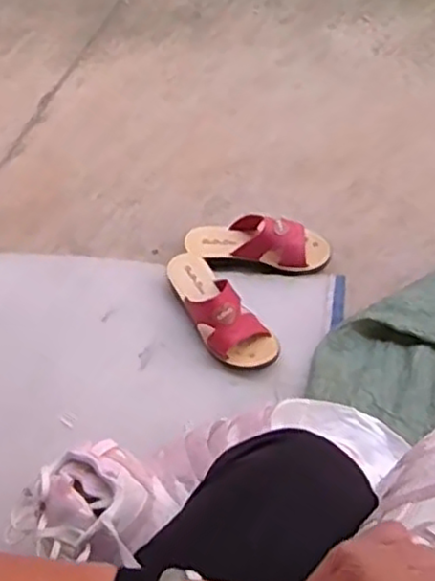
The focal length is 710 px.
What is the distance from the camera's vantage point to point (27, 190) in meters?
1.293

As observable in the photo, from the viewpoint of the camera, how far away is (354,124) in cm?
134.4

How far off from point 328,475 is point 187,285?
641mm

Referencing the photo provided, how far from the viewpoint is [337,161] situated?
1.291 m

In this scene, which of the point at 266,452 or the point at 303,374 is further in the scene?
the point at 303,374

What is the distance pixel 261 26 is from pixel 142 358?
0.838m

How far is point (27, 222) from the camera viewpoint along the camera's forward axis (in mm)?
1256

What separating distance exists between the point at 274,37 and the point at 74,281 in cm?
71.2

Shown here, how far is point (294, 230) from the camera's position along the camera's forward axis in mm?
1130

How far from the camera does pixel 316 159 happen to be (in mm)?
1297

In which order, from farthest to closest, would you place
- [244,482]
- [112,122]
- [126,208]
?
[112,122], [126,208], [244,482]

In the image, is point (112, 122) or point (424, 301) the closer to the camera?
point (424, 301)

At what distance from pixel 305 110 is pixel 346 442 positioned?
72.5 cm

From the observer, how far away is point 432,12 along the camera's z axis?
153.8 cm

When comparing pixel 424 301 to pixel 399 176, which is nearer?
pixel 424 301

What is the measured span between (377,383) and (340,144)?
49.8cm

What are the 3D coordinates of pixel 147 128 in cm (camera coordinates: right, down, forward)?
(-13.4, -30.9, 137.1)

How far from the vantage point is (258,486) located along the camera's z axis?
0.489m

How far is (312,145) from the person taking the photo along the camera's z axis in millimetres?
1317

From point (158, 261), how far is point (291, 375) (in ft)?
0.991

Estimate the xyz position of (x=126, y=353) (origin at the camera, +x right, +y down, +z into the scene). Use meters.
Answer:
(-0.138, 0.097, 1.077)

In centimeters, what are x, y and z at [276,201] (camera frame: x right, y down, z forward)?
(10.5, -15.6, 125.8)

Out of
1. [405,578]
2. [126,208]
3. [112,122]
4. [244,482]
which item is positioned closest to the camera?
[405,578]
